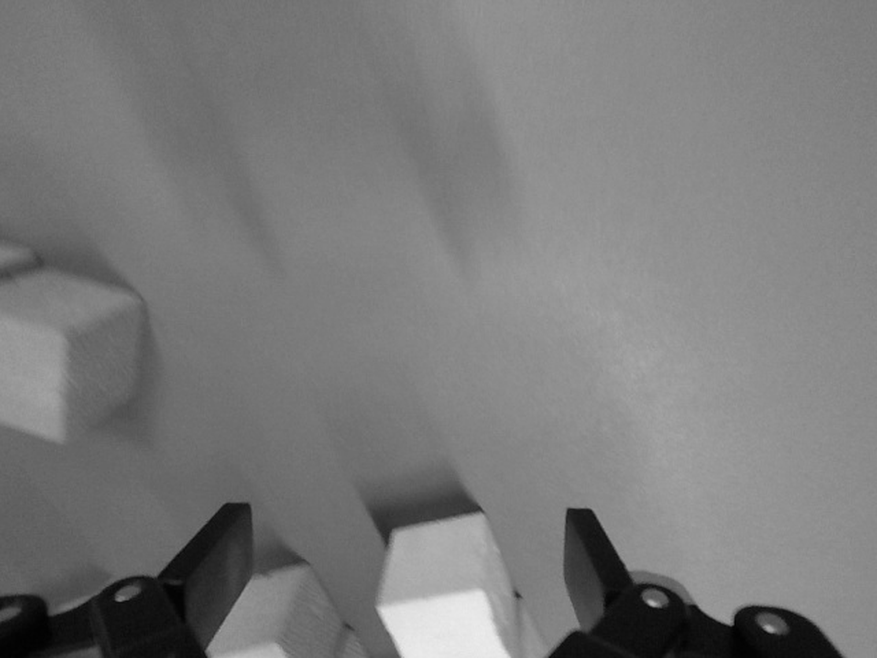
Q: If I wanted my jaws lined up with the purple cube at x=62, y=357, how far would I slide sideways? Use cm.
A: 16.3cm left
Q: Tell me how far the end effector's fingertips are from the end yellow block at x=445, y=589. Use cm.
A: 12.4cm
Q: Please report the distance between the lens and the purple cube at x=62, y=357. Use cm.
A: 23.9cm
